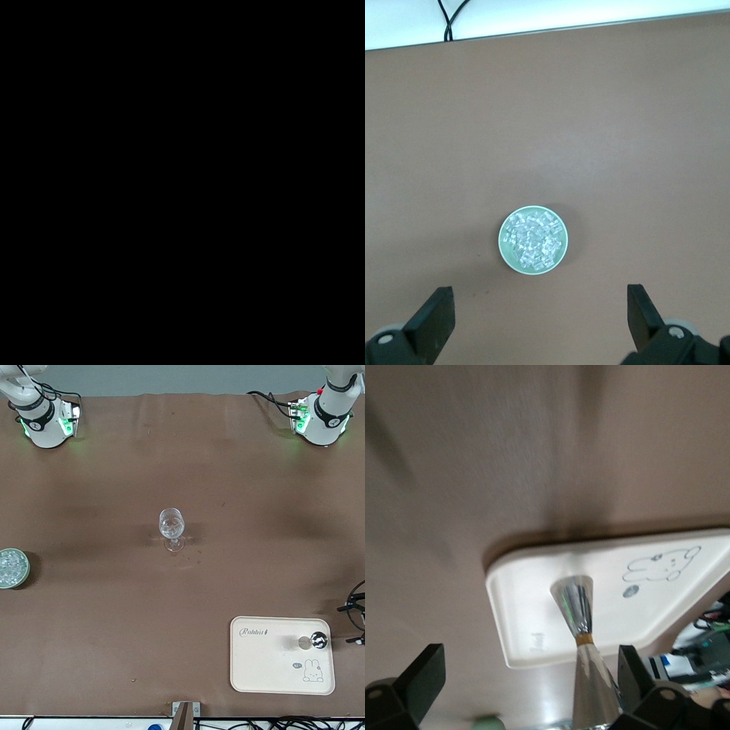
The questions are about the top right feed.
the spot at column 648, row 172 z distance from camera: 63 cm
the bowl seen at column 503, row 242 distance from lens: 58 cm
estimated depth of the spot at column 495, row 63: 63 cm
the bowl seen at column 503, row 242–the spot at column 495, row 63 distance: 37 cm
